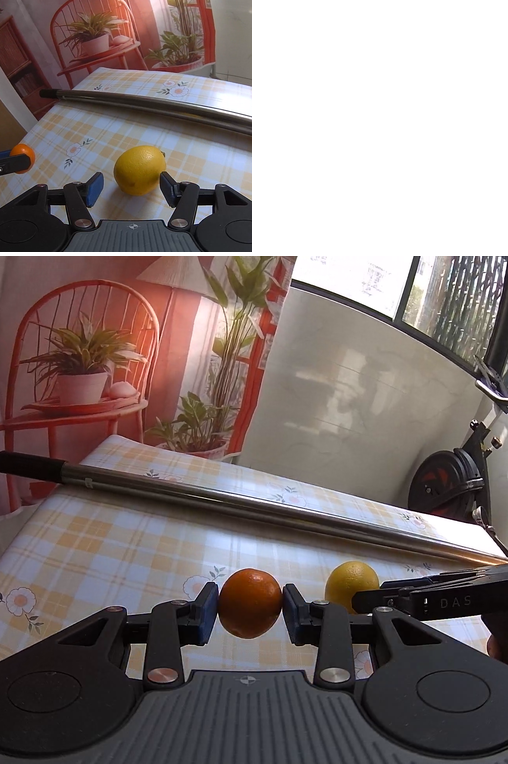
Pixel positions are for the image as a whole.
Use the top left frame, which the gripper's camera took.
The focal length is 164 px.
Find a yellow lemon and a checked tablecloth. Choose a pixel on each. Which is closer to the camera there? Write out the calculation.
Yellow lemon: at (139, 170), depth ≈ 16.2 cm
Checked tablecloth: at (117, 124), depth ≈ 29.6 cm
Depths: 16.2 < 29.6
Closer: yellow lemon
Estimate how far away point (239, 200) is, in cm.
6.6
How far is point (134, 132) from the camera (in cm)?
27.0
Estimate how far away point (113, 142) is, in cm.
26.8
